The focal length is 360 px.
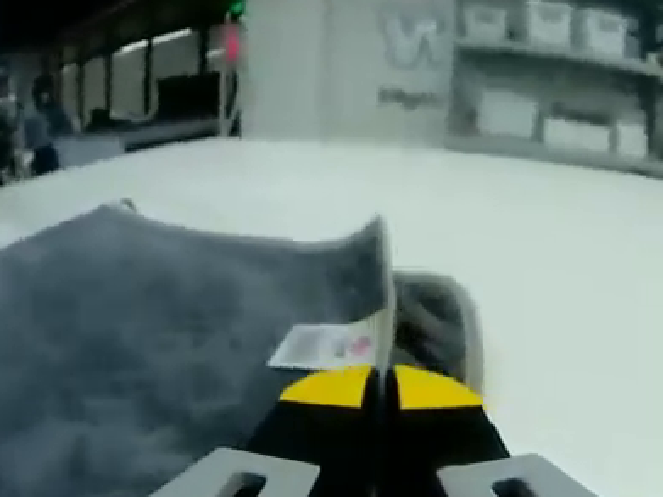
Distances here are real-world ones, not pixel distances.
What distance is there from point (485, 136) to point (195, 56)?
3.093 m

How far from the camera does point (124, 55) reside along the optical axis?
3538 millimetres

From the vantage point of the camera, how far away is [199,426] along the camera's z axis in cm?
11.9

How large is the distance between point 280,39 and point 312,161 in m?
2.234

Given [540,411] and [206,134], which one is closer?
[540,411]

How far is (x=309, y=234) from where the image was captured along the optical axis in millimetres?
338

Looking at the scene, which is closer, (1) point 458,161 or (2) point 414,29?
(1) point 458,161

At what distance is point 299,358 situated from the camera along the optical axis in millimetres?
158

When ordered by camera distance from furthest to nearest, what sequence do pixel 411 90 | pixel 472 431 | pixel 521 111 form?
1. pixel 411 90
2. pixel 521 111
3. pixel 472 431

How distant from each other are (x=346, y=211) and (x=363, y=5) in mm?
2395

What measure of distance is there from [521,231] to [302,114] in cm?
248.3

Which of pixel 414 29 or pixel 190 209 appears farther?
pixel 414 29

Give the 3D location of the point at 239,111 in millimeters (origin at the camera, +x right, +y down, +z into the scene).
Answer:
(-768, -1093, 2718)

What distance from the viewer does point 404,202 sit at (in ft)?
1.443

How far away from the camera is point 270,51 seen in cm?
245.1

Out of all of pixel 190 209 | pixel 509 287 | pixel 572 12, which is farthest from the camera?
pixel 572 12

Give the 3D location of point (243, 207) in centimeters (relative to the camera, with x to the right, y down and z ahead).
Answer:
(-10.5, -4.6, 41.7)

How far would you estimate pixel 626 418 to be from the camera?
0.112 m

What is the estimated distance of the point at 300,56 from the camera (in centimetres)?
240.0

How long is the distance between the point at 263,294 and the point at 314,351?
0.056 m

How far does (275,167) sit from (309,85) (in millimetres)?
2107

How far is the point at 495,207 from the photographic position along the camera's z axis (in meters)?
0.415

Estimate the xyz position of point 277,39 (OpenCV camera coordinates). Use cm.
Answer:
(-45.2, -157.1, 240.0)
